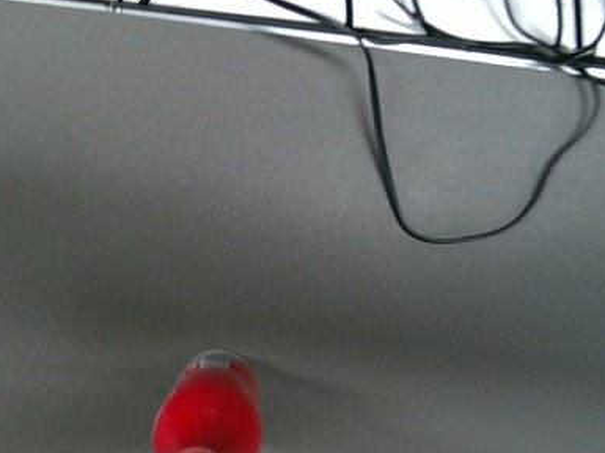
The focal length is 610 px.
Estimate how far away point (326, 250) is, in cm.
38.4
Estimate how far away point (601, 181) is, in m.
0.378
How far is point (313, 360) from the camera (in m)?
0.389
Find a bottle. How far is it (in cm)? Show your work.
Location: (208, 427)
Edge pixels: (153, 445), (260, 445)
Size in the image = 260 - 153 = 107 px
Actual size ~ 4.8 cm
Distance from the camera = focal length * actual size / size in the image = 610 * 4.8 / 107 = 27.4 cm
